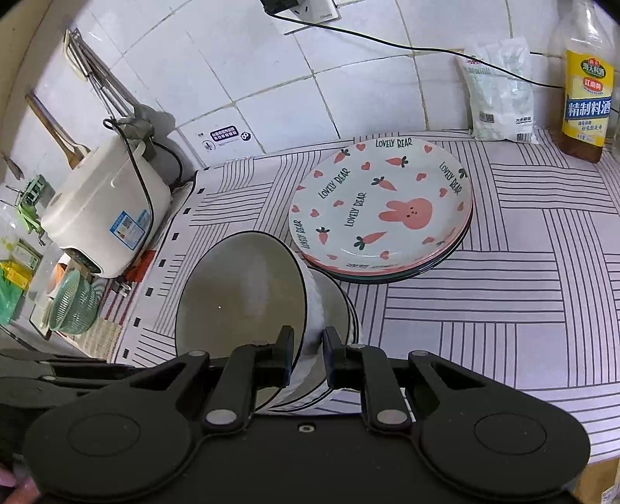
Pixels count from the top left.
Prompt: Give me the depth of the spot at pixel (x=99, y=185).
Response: 39.2 centimetres

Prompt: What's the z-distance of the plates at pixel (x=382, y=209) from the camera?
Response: 30.3 centimetres

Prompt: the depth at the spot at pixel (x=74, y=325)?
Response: 43.5 centimetres

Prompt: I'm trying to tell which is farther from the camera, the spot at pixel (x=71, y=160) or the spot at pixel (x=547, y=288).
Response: the spot at pixel (x=71, y=160)

